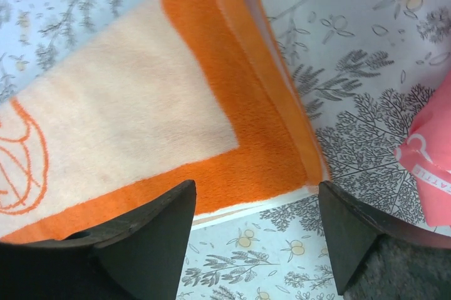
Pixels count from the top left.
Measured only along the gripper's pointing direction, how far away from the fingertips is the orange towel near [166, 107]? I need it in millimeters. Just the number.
87
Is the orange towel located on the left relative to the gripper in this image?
Yes.
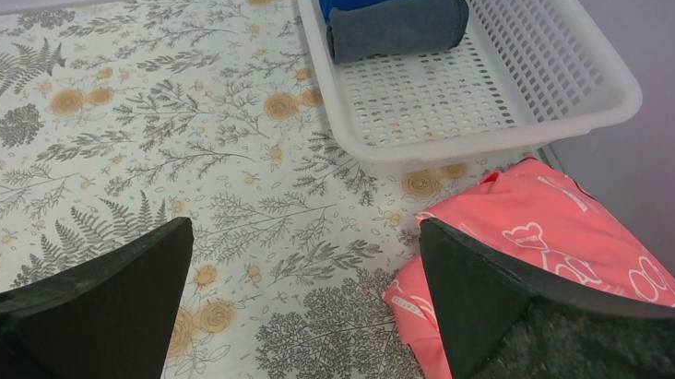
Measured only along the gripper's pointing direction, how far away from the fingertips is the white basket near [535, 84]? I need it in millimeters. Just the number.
270
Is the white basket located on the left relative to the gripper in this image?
No.
